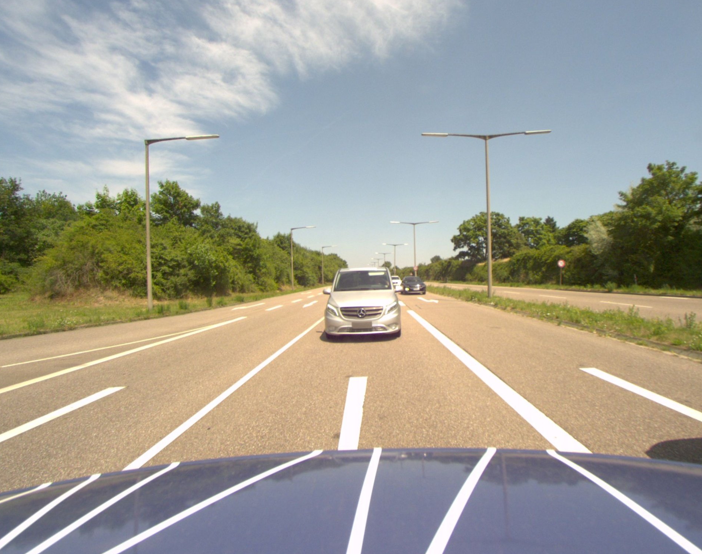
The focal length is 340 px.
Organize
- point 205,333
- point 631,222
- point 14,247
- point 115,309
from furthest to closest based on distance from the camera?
point 14,247 > point 631,222 > point 115,309 > point 205,333

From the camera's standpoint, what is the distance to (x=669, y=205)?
2121 cm

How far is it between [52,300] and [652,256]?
39.1 meters

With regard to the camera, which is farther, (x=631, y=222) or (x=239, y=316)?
(x=631, y=222)

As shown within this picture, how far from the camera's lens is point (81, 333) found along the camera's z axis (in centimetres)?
1313

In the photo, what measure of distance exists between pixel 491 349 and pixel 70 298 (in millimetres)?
24415

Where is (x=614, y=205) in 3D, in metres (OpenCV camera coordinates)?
(22.04, -5.98, 26.38)

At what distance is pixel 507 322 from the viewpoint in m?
10.8

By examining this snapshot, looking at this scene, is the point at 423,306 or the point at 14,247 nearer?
the point at 423,306

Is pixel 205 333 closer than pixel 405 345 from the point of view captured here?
No

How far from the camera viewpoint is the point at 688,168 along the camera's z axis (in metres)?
20.4

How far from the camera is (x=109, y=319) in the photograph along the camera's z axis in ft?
49.2

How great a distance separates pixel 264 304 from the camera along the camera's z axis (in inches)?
937

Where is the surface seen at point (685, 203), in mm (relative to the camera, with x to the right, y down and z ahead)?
(21732, -4742, 20108)

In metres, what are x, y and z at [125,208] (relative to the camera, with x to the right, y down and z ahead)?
(-18.35, -5.56, 29.49)

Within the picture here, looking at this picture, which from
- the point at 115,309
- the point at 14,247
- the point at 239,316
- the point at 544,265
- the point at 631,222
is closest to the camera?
the point at 239,316

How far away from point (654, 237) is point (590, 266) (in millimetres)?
5128

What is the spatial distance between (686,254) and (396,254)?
57.6 meters

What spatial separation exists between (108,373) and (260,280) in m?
32.4

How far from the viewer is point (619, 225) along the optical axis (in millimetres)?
22549

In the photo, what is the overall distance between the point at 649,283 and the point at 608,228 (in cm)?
537

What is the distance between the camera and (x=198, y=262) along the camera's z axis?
25.8 meters

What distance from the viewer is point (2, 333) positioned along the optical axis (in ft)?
40.5
